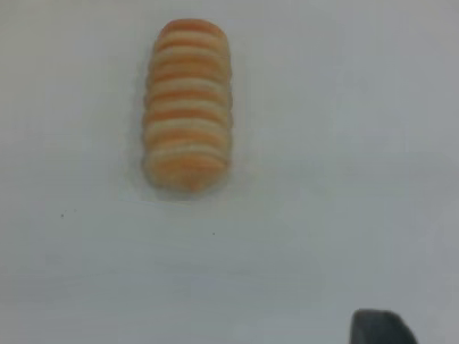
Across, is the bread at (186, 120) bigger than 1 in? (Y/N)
Y

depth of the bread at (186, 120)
Approximately 46.8 cm.

